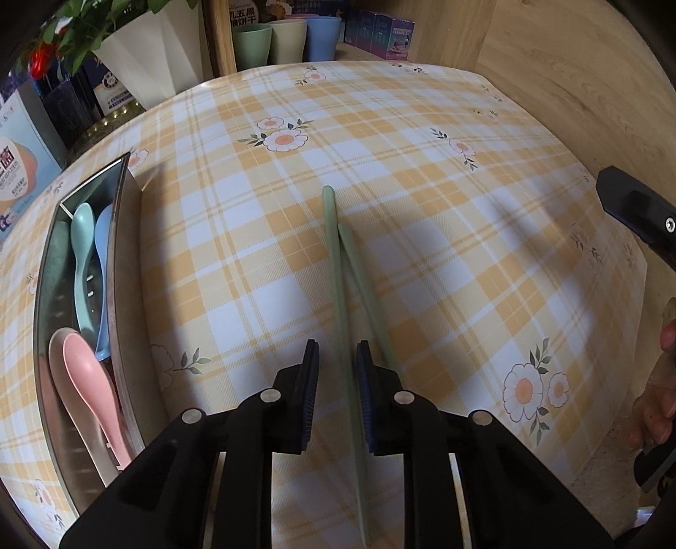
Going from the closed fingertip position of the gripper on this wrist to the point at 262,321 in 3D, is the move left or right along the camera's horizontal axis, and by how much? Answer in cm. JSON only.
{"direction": "left", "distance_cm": 4.0}

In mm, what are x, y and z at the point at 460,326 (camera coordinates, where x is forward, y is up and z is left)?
(141, -27, -74)

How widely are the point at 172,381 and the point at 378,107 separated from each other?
319 mm

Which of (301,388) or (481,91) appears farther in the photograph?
(481,91)

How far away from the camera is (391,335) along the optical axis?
0.137m

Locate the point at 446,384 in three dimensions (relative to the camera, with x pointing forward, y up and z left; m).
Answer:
(0.126, -0.057, -0.061)

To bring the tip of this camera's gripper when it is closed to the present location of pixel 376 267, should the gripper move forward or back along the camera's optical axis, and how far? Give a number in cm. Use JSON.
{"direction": "forward", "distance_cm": 2.4}

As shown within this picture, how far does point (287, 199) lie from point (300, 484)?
0.577 feet

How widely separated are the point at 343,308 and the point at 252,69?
0.370m

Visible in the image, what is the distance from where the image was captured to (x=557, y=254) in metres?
0.173

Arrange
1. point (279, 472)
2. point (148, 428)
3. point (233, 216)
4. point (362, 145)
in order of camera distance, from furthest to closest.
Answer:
point (362, 145), point (233, 216), point (279, 472), point (148, 428)

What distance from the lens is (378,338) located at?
0.444ft

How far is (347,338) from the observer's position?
134 mm

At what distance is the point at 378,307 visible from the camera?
0.143 metres

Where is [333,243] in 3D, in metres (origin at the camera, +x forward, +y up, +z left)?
(0.159, 0.023, 0.002)

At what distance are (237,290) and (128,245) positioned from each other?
3.35 inches

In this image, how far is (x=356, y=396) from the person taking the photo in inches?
4.79

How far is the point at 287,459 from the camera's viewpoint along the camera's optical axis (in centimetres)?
10.5

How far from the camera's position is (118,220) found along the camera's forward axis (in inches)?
4.59

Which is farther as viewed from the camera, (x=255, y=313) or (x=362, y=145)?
(x=362, y=145)

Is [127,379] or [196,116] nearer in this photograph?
[127,379]

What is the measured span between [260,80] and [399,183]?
0.255 metres

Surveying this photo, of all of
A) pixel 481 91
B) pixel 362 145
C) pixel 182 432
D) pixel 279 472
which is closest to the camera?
pixel 182 432

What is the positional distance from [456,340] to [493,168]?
0.192m

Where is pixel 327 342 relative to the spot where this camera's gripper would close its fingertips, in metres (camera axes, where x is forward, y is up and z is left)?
(0.002, 0.003, 0.004)

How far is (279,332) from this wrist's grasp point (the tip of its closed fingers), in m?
0.031

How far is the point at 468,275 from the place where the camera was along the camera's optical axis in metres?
0.157
